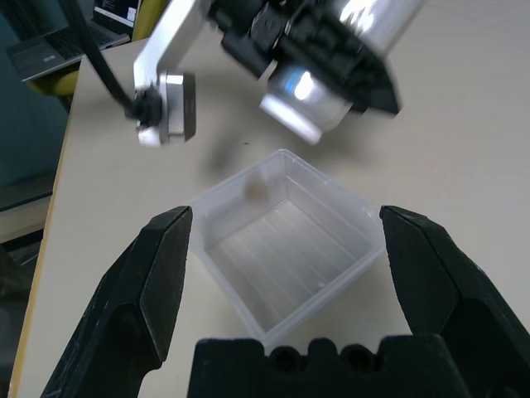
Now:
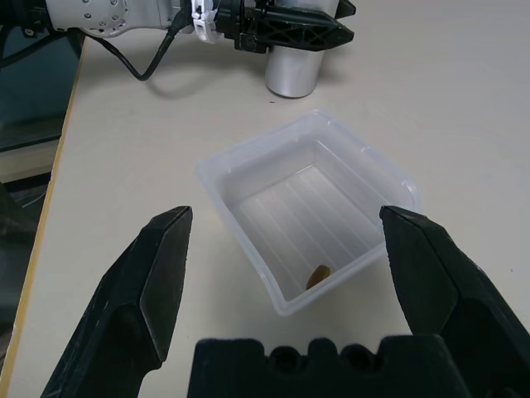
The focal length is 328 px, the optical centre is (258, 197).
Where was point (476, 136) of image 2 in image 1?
[436, 156]
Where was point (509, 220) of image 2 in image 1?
[471, 231]
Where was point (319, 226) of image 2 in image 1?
[294, 256]
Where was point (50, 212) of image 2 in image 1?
[43, 269]
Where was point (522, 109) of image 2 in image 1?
[475, 127]
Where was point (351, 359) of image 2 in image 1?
on the gripper
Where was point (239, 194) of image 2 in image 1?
[219, 233]
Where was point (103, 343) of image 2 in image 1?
on the gripper
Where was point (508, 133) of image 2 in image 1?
[464, 150]
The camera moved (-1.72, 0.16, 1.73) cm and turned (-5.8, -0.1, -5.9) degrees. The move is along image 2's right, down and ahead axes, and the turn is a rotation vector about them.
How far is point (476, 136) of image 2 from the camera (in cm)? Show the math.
Same point in image 1: (436, 156)
Lens distortion: small
Corrected for the turn = (436, 156) rotated by (5.8, 0.1, 5.9) degrees = (444, 141)
Shift in x = 444 − 476 = -32 px
Pixels from centre = 444 − 258 = 186 px
Depth = (focal length × move right − pixels from centre × move ahead) / shift = (328 × (-1.72) − 186 × 1.73) / (-32) = (-564.16 − 321.78) / (-32) = -885.94 / (-32) = 27.7 cm
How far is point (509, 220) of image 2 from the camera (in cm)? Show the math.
Same point in image 1: (471, 231)
Lens distortion: small
Corrected for the turn = (471, 231) rotated by (5.8, 0.1, 5.9) degrees = (467, 219)
Shift in x = 467 − 509 = -42 px
Pixels from centre = 467 − 258 = 209 px
Depth = (focal length × move right − pixels from centre × move ahead) / shift = (328 × (-1.72) − 209 × 1.73) / (-42) = (-564.16 − 361.57) / (-42) = -925.73 / (-42) = 22.0 cm
